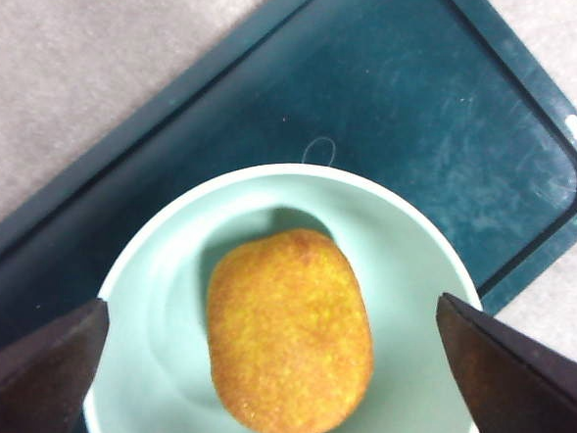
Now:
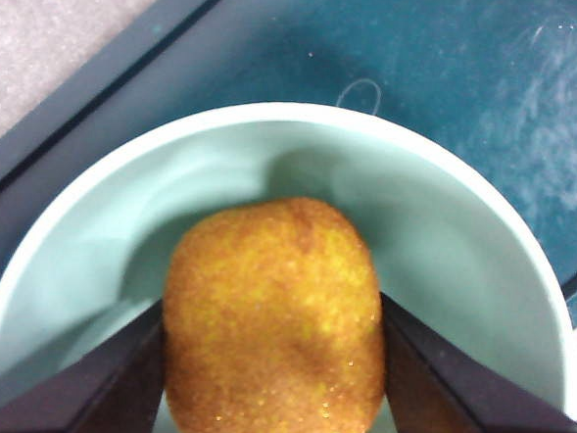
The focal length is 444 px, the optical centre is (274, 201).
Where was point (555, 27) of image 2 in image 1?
[459, 100]
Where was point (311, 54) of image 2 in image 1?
[284, 119]
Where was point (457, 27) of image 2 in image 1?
[389, 101]
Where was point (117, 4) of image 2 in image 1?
[140, 82]
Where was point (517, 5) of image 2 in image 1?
[430, 85]
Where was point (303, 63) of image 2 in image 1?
[278, 125]
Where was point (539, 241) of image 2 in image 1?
[457, 255]
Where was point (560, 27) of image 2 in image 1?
[462, 100]
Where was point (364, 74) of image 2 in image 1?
[323, 134]
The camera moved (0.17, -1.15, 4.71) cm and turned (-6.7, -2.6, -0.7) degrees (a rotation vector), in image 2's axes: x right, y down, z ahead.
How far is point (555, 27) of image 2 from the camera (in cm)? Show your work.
Same point in image 1: (459, 100)
Lens distortion: small
Without the rotation = (459, 100) rotated by (6.7, 2.6, 0.7) degrees = (492, 43)
Parallax in x = 492 − 555 = -63 px
Pixels from centre = 492 − 274 = 218 px
Depth = (focal length × move right − pixels from centre × move ahead) ÷ parallax = (444 × 0.17 − 218 × 4.71) ÷ (-63) = (75.48 − 1026.78) ÷ (-63) = -951.3 ÷ (-63) = 15.1 cm
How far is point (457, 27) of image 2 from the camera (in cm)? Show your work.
Same point in image 1: (389, 101)
Lens distortion: small
Without the rotation = (389, 101) rotated by (6.7, 2.6, 0.7) degrees = (417, 45)
Parallax in x = 417 − 457 = -40 px
Pixels from centre = 417 − 274 = 143 px
Depth = (focal length × move right − pixels from centre × move ahead) ÷ parallax = (444 × 0.17 − 143 × 4.71) ÷ (-40) = (75.48 − 673.53) ÷ (-40) = -598.05 ÷ (-40) = 15.0 cm
